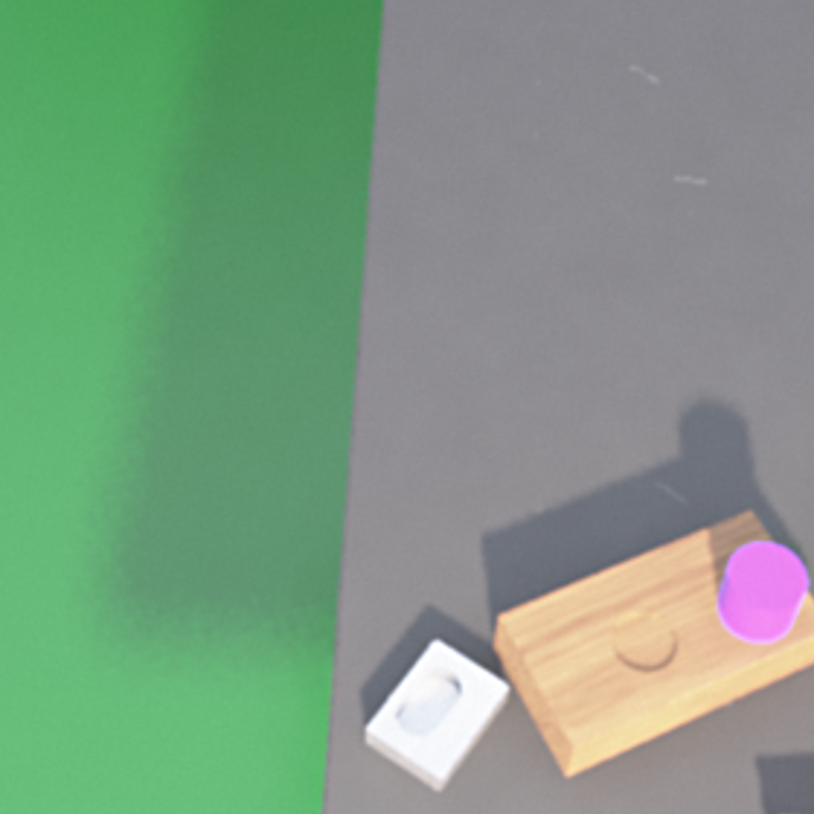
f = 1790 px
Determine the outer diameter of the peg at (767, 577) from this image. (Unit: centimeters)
4.0 cm
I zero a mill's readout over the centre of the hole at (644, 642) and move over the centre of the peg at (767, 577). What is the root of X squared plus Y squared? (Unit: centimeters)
6.4 cm
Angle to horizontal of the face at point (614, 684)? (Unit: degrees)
1°
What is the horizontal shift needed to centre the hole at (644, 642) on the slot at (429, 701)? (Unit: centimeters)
11.3 cm
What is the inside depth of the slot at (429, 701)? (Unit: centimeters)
1.4 cm
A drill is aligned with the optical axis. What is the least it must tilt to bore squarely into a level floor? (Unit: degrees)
36°
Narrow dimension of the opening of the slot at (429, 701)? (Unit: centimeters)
2.3 cm
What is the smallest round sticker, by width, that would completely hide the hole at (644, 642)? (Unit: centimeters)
3.4 cm
